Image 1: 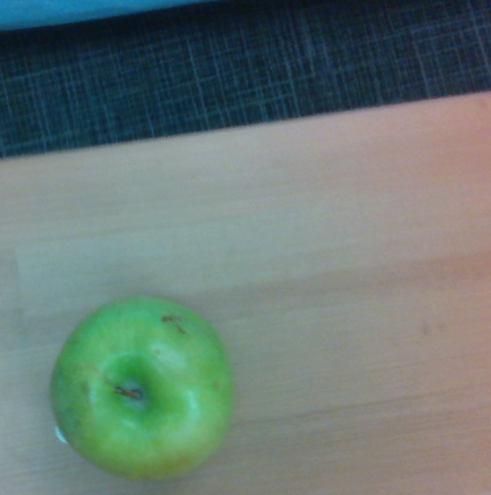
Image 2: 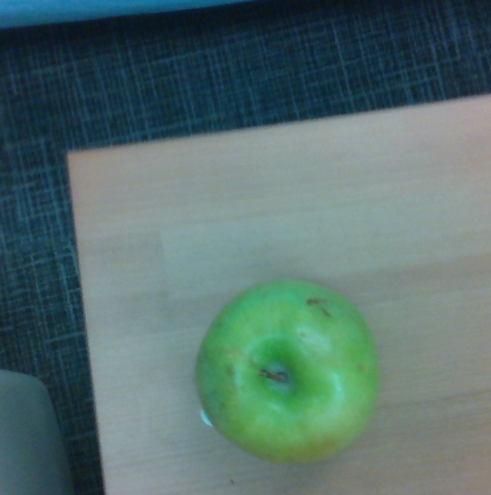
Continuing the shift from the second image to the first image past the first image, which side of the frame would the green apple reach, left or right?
left

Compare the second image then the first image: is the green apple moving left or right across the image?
left

